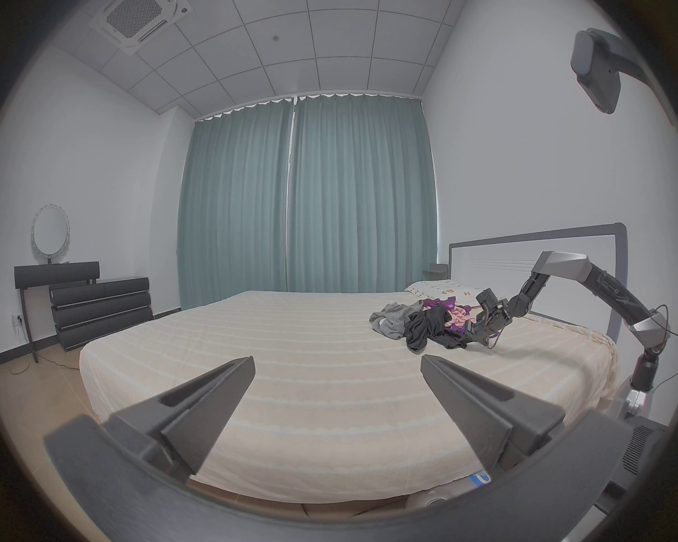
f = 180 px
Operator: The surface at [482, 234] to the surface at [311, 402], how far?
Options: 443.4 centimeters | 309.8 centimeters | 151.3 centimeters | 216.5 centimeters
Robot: 151.3 centimeters
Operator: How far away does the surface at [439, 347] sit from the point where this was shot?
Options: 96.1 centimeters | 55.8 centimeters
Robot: 55.8 centimeters
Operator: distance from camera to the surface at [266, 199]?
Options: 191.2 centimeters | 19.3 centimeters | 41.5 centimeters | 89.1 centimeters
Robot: 191.2 centimeters
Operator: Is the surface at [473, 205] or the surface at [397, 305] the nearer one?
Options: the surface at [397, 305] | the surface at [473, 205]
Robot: the surface at [397, 305]
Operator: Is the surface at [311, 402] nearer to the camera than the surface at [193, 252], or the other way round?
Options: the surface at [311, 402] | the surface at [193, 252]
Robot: the surface at [311, 402]
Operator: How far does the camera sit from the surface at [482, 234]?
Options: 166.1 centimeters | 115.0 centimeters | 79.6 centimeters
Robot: 115.0 centimeters
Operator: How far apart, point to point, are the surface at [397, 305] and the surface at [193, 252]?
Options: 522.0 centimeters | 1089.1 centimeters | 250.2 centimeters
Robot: 250.2 centimeters
